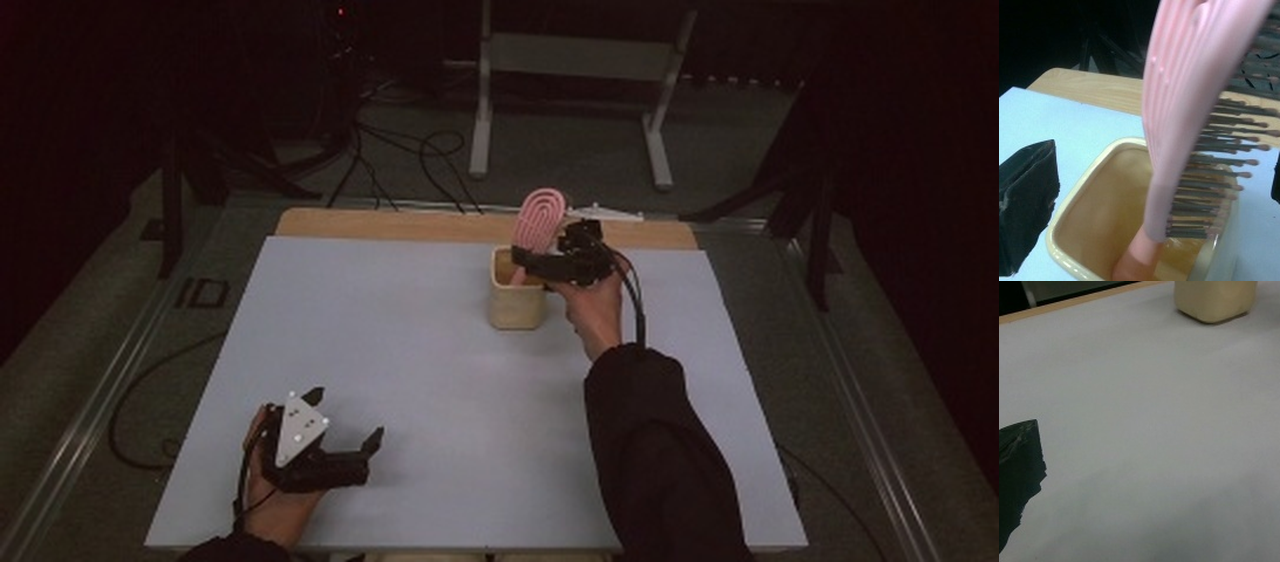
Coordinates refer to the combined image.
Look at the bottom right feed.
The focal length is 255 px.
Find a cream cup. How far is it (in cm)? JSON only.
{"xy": [1213, 300], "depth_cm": 28.5}
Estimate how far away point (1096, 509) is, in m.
0.148
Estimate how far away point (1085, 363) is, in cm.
26.5
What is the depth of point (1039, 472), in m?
0.087
